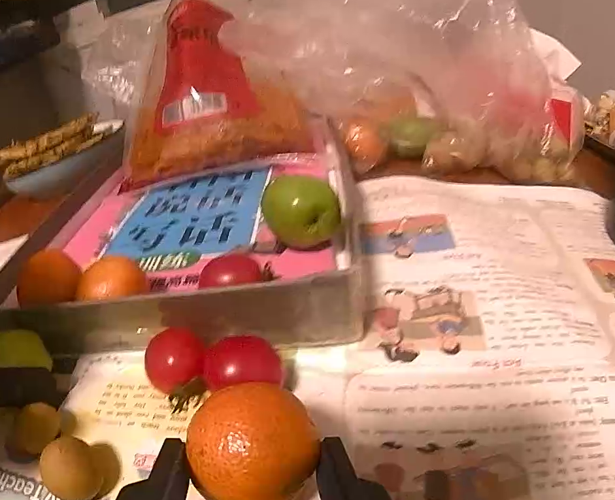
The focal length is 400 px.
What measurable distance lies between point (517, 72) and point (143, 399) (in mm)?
324

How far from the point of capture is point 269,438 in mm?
95

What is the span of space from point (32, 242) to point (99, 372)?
138mm

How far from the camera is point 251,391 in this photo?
0.352ft

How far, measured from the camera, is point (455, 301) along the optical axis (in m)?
0.194

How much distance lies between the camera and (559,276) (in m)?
0.208

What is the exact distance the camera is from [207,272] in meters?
0.182

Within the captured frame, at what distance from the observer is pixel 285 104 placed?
358 millimetres

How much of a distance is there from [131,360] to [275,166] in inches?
8.61

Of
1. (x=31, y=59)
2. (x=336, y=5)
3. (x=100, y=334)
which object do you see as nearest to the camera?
(x=100, y=334)

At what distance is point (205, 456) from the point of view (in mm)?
95

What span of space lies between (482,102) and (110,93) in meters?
0.438

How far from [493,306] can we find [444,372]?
5.3 cm

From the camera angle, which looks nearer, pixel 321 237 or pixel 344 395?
pixel 344 395

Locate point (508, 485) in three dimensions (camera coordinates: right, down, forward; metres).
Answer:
(0.076, 0.078, 0.113)

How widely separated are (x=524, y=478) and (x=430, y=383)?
57mm

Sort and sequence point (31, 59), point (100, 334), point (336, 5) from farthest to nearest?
1. point (31, 59)
2. point (336, 5)
3. point (100, 334)

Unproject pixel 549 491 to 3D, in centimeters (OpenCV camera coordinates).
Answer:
(9.3, 7.9, 10.7)

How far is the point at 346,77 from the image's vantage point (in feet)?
1.059

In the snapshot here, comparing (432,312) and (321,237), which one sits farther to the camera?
(321,237)

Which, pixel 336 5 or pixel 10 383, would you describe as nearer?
pixel 10 383

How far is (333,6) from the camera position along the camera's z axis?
30.0cm

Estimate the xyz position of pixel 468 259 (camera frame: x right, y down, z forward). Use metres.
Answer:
(0.094, 0.002, 0.222)
